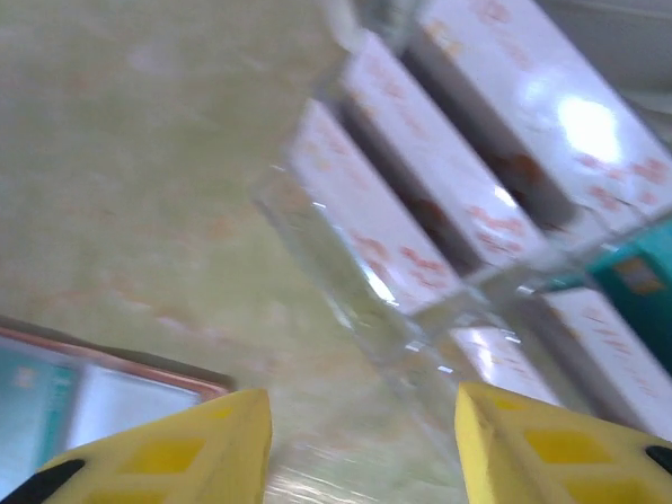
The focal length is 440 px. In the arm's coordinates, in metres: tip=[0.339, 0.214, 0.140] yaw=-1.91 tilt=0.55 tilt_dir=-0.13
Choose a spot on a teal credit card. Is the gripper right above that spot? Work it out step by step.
Teal credit card: pixel (33, 382)
Going straight down, the gripper lands at: (394, 332)
Error right in the image: about -0.192 m
Error up in the image: about -0.023 m
Image right, in the arm's axes = (cos(yaw), sin(yaw)) = (cos(-1.91), sin(-1.91)) = (-0.333, -0.943)
Image up, in the arm's axes = (-sin(yaw), cos(yaw)) = (0.943, -0.333)
Move = error right * image right + error up * image up = -0.192 * (-0.333, -0.943) + (-0.023) * (0.943, -0.333) = (0.042, 0.189) m
New position = tip + move = (0.339, 0.214) + (0.042, 0.189) = (0.381, 0.403) m
Length of the move = sqrt(0.042^2 + 0.189^2) = 0.194 m
Lined up (within 0.02 m)? 0.194 >= 0.02, so no
